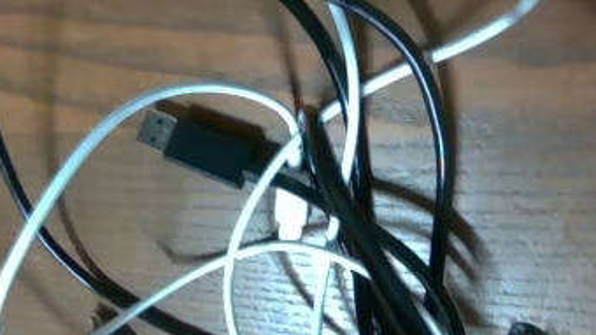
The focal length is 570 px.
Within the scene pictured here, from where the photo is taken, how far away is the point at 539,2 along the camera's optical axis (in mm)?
145

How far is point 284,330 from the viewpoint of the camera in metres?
0.197

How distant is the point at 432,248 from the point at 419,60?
0.055 m

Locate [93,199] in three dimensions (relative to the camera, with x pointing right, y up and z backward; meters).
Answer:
(-0.076, -0.012, -0.207)

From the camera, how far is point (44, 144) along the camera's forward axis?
206 millimetres

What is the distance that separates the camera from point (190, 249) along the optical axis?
0.653ft

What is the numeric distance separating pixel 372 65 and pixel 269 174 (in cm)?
4.4

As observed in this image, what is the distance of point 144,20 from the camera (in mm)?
180

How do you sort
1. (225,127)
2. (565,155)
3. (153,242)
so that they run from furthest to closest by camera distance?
(153,242) → (225,127) → (565,155)

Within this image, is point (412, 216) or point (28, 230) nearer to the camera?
point (412, 216)

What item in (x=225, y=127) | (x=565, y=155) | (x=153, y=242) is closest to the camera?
(x=565, y=155)

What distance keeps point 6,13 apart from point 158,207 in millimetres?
86

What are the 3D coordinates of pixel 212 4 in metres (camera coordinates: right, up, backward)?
(-0.026, 0.049, -0.171)

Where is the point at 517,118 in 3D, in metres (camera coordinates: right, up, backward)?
(0.058, 0.013, -0.154)

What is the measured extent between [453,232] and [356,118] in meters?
0.044

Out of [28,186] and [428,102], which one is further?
[28,186]

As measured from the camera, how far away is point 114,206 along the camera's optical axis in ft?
0.671

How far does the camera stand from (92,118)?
197mm

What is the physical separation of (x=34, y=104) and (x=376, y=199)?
0.127 meters

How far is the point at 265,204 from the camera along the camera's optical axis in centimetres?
18.5

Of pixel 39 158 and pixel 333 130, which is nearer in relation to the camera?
pixel 333 130

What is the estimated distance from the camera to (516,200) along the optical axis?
160mm

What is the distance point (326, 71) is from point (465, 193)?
0.053m
